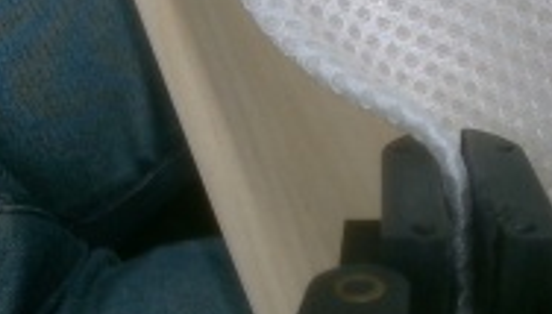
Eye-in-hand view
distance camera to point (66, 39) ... 10 in.
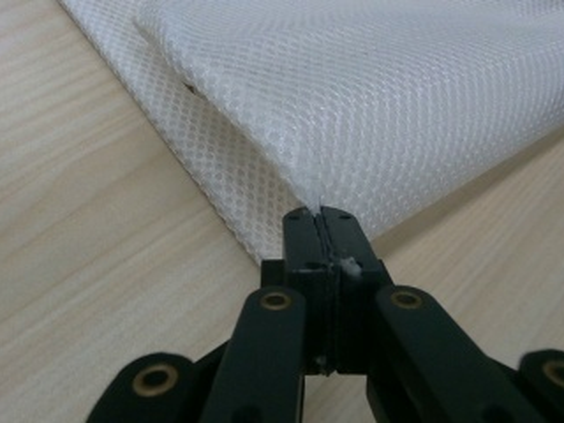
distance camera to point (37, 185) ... 6 in.
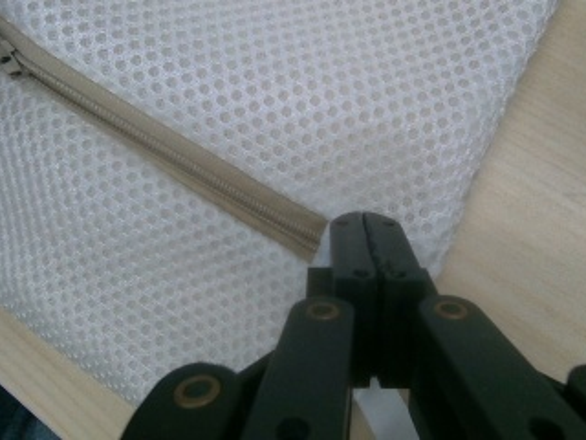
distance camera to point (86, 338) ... 5 in.
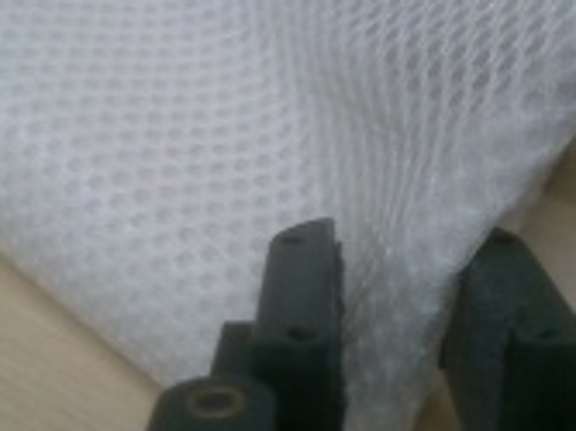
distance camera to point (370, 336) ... 4 in.
